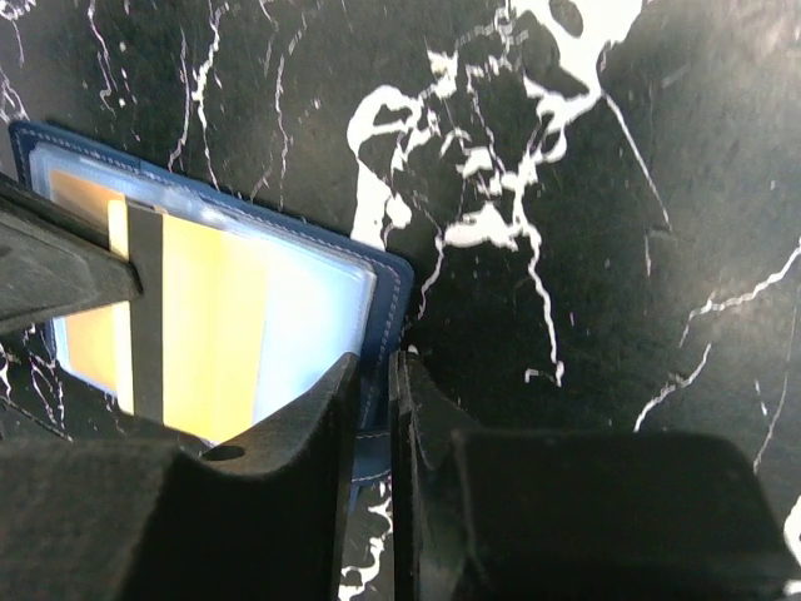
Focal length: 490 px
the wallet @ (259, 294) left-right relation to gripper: left
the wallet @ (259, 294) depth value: 6 in
